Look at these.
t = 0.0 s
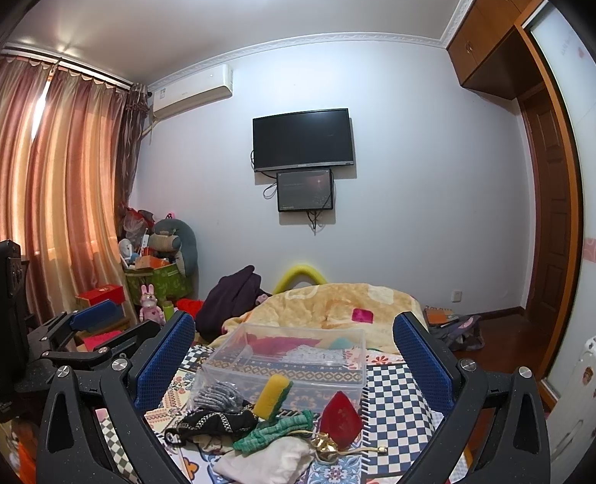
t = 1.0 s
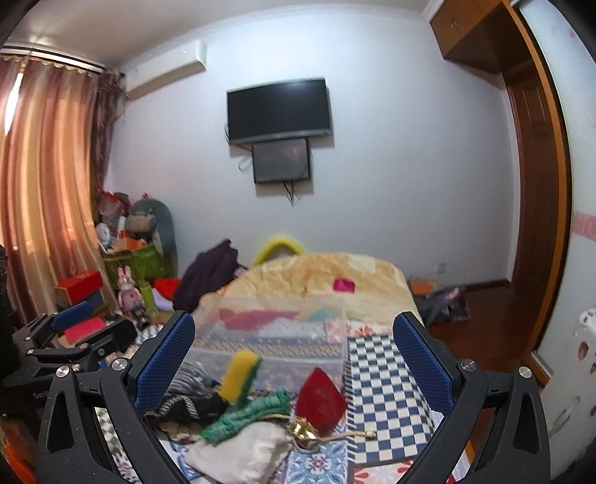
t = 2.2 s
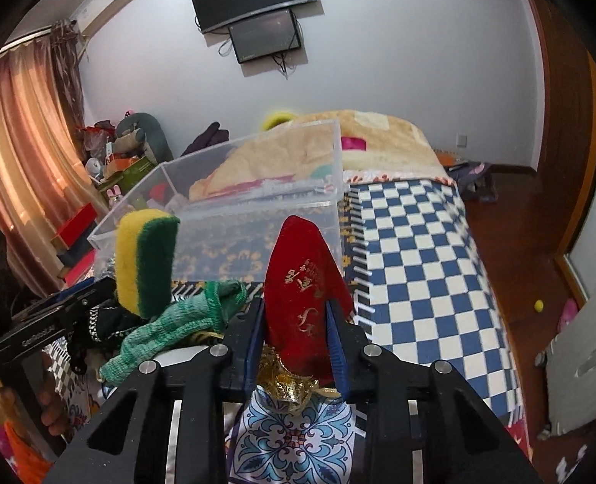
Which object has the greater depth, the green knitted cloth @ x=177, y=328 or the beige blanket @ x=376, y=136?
The more distant is the beige blanket.
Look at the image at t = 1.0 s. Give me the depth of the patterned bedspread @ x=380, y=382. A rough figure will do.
Estimated at 0.3 meters.
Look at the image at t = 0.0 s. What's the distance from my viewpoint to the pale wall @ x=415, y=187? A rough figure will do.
About 1.6 meters from the camera.
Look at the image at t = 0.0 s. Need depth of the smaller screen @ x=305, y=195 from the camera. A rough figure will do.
About 1.6 meters from the camera.
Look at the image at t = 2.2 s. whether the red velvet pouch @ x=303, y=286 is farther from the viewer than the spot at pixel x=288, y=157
no
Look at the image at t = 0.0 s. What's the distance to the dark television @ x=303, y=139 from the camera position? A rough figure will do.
Somewhere near 1.6 meters.
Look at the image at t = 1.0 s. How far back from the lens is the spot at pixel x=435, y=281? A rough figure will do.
Around 1.5 meters.
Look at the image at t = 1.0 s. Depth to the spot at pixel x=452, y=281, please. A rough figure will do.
Roughly 1.7 meters.
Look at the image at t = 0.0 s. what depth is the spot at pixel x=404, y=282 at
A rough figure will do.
I'd say 1.7 meters.
